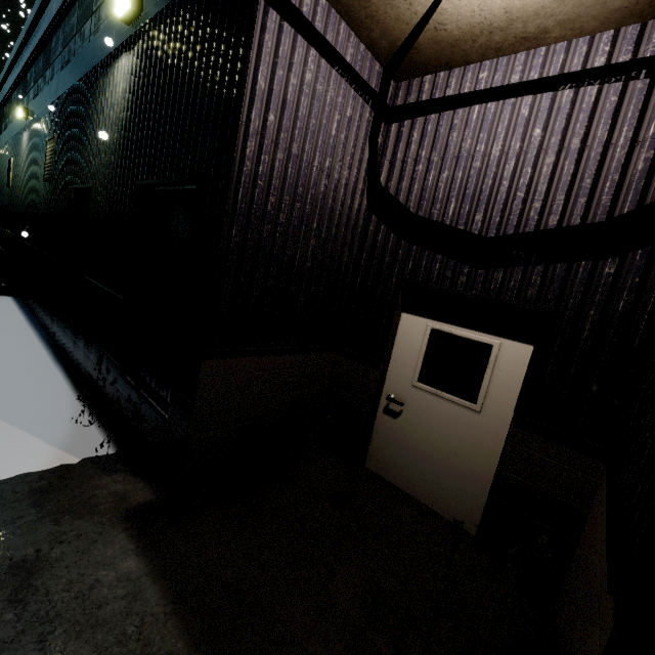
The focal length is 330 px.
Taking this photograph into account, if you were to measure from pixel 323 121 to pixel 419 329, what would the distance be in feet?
8.26

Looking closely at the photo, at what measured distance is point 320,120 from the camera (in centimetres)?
338

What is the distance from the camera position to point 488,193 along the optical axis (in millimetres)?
3352

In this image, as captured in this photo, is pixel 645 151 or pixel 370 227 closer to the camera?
pixel 645 151

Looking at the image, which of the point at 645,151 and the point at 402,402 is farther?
the point at 402,402

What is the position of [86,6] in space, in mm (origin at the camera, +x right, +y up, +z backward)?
(-4758, 6334, -6465)

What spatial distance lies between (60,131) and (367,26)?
286 inches

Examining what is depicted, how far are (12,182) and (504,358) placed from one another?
649 inches

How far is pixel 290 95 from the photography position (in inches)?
120

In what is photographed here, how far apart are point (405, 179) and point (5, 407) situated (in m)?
6.00

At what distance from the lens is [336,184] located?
3.77 metres

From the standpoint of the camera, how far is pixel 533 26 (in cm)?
288

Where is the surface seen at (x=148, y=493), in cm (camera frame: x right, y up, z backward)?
(-174, -162, -319)

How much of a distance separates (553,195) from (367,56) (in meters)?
2.50

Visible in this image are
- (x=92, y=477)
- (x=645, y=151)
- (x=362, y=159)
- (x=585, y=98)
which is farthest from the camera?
(x=362, y=159)

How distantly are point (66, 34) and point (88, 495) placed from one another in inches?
401

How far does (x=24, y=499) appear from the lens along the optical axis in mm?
2932

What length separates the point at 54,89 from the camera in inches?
295

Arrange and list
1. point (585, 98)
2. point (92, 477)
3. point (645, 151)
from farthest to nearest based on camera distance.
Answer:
point (92, 477) > point (585, 98) > point (645, 151)

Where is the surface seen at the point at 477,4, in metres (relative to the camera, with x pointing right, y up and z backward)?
(1.28, 2.75, -2.79)

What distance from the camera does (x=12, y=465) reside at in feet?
11.2

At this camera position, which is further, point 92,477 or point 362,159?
point 362,159

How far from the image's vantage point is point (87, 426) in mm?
4348
